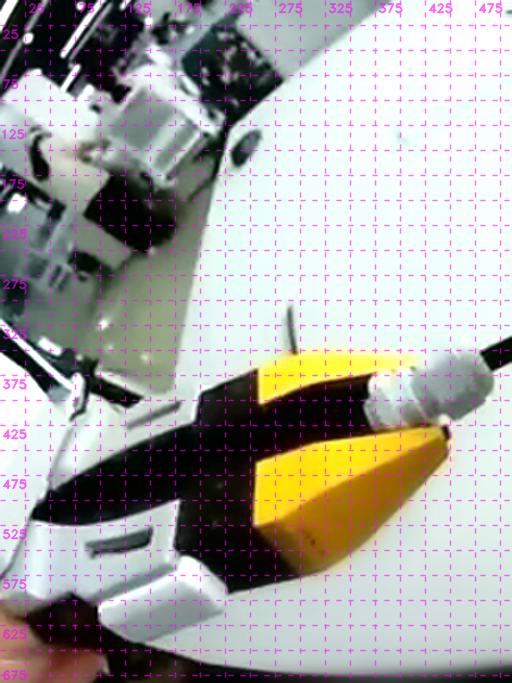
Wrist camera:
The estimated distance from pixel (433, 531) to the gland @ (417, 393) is 9.4 in.
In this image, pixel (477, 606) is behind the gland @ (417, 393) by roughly 5.2 in.
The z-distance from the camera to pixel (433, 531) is 11.8 in.
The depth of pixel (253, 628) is 14.9 in.
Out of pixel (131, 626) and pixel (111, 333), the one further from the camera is pixel (111, 333).
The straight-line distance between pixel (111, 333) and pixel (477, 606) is 142.1 in.
